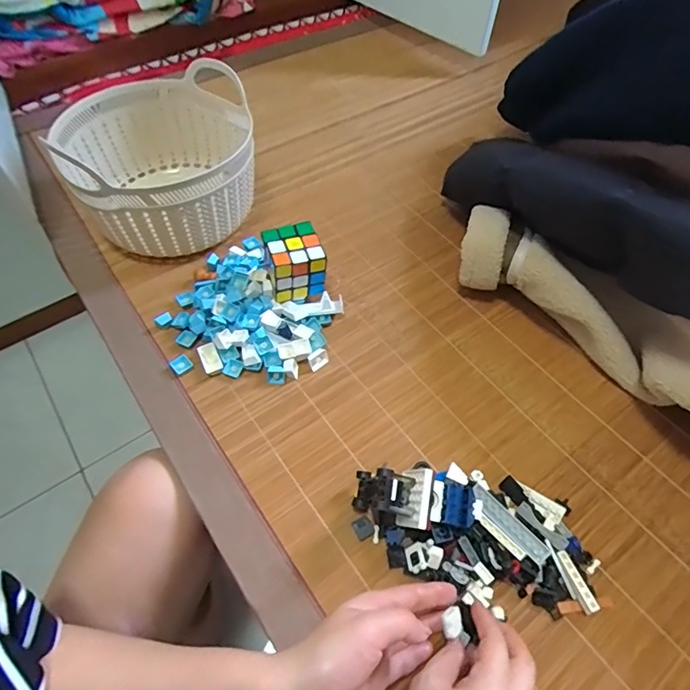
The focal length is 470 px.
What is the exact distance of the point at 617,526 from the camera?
0.42m

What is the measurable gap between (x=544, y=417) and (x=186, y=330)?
0.39 m

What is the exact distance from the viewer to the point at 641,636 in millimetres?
371

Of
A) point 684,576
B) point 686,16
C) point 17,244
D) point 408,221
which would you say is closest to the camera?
point 684,576

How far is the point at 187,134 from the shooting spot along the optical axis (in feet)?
2.08

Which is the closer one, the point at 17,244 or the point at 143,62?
the point at 143,62

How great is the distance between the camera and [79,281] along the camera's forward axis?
55.9 centimetres

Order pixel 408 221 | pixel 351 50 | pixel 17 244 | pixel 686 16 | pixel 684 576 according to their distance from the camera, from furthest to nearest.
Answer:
pixel 351 50
pixel 17 244
pixel 408 221
pixel 686 16
pixel 684 576

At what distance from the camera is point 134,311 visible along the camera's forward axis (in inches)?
20.58

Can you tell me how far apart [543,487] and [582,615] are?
0.347 feet

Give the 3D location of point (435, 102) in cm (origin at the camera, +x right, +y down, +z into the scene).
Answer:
(15.8, -42.1, 81.0)

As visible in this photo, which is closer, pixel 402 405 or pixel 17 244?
pixel 402 405

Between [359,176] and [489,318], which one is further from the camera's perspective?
[359,176]

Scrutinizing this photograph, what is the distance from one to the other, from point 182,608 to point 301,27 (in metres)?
0.99

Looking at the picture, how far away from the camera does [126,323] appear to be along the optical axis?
51.3cm

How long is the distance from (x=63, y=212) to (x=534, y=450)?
0.62 metres

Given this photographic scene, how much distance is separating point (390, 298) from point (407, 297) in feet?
0.07

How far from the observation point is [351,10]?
943 millimetres

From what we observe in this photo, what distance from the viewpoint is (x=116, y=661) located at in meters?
0.30

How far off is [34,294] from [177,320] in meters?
0.60

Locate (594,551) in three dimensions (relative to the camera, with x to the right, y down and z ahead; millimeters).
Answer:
(218, 181, 408)

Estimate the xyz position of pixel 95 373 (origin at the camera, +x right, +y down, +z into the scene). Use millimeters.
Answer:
(-517, 58, 965)

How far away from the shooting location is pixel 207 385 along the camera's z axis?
1.600ft
